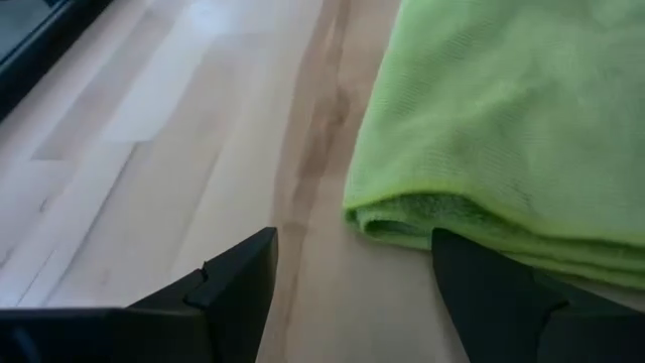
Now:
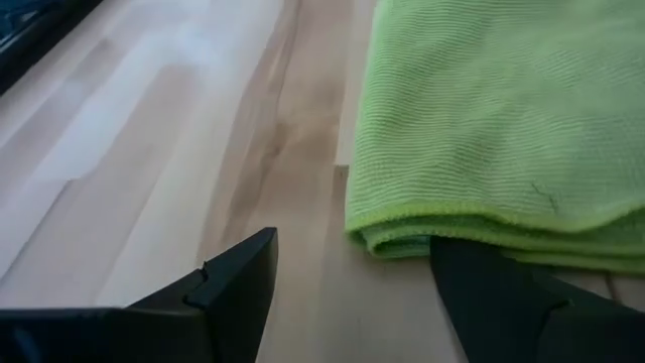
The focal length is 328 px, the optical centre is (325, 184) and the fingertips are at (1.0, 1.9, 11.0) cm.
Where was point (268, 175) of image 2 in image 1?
[333, 143]
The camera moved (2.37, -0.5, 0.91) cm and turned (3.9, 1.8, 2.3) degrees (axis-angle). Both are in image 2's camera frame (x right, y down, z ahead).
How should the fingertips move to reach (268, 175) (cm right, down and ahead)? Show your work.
In image 1: (333, 143)
Lens distortion: small
Without the rotation = (333, 143) rotated by (-3.9, -1.8, -2.3) degrees = (321, 165)
Disparity in x = 321 − 268 = 53 px
Pixels from centre = 321 − 325 = -4 px
Depth = (focal length × move right − pixels from centre × move ahead) / disparity = (328 × 2.37 − (-4) × 0.91) / 53 = (777.36 − (-3.64)) / 53 = 781 / 53 = 14.7 cm
Right of the camera = (x − centre x) × depth / focal length = (268 − 325) × 14.7 / 328 = -2.6 cm
Down from the camera = (y − centre y) × depth / focal length = (175 − 184) × 14.7 / 328 = -0.4 cm
From the fingertips = (right, down, depth) − fingertips = (-2.6, -0.4, 14.7) − (1.0, 1.9, 11.0) = (-3.6, -2.3, 3.7) cm
If I closed now, would that point be between the fingertips? no
